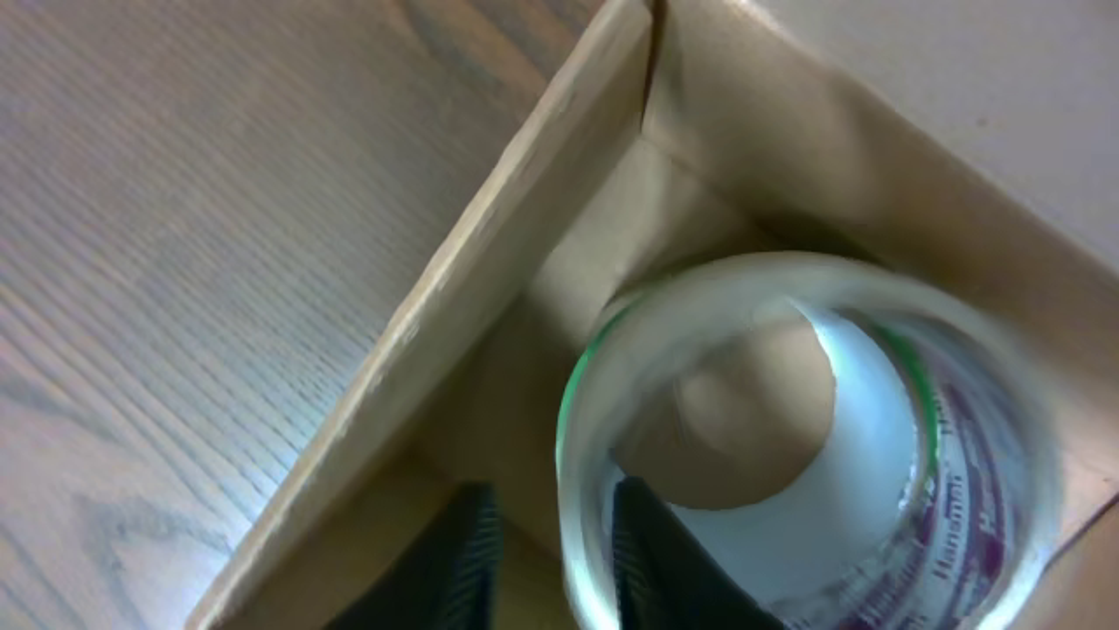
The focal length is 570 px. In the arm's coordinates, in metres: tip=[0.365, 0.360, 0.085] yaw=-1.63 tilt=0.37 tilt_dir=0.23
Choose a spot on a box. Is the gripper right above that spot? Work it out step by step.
Box: pixel (651, 203)
Spot straight below the gripper: (567, 468)
Offset right in the picture ≈ 0.020 m
Offset up in the picture ≈ 0.062 m
Picture right, in the arm's axes = (cos(yaw), sin(yaw)) = (cos(-1.63), sin(-1.63)) = (-0.059, -0.998)
Picture up, in the arm's axes = (-sin(yaw), cos(yaw)) = (0.998, -0.059)
Move = offset right × picture right + offset up × picture up = 0.020 × (-0.059, -0.998) + 0.062 × (0.998, -0.059) = (0.061, -0.024) m
Target = tip + move = (0.365, 0.360) + (0.061, -0.024) = (0.426, 0.336) m
Length of the move = √(0.061² + (-0.024)²) = 0.066 m
Lined up (within 0.02 m)? 0.066 ≥ 0.02, so no
